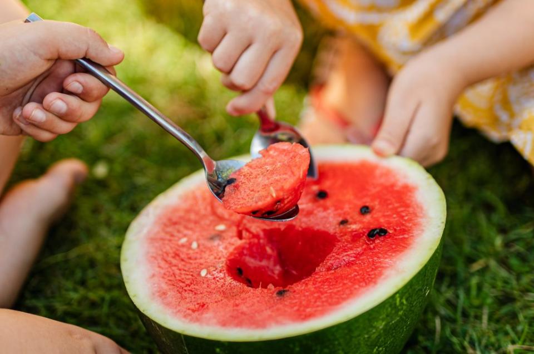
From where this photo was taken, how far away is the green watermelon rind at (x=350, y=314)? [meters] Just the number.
0.459
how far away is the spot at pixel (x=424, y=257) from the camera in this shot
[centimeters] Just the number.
48.3
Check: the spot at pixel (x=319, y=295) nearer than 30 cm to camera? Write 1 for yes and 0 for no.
0
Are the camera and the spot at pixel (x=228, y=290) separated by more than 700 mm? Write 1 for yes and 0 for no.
0
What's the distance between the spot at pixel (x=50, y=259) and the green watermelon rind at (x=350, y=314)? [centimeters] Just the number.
30.5
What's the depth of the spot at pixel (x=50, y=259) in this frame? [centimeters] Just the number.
66.0
